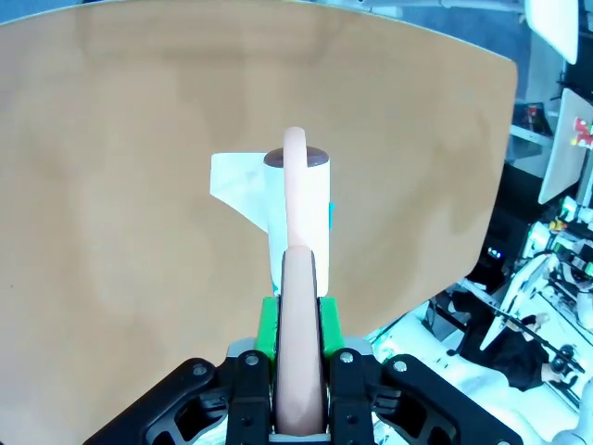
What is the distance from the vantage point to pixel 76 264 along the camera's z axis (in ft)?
0.970

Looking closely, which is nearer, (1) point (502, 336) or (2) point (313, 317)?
(2) point (313, 317)

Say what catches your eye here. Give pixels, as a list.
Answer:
- loose white sheet (236, 181)

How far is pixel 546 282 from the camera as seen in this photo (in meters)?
2.259

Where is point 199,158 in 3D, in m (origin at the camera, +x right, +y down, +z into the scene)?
(-0.098, -0.070, 0.330)

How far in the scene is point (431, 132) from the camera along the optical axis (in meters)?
0.520

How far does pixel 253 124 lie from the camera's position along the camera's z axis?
0.346m

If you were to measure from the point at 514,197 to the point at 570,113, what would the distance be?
1.989 feet

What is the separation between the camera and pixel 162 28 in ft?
0.823

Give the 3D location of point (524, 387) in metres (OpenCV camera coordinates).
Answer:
(1.572, 1.091, 1.737)

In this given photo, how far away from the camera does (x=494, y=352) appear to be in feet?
6.409

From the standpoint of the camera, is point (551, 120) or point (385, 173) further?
point (551, 120)

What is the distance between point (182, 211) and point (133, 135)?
97 millimetres

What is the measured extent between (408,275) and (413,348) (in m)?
0.325

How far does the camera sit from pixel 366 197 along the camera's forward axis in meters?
0.493

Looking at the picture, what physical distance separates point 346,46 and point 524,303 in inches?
95.62

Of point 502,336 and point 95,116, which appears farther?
point 502,336

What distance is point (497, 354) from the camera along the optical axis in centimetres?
193.6
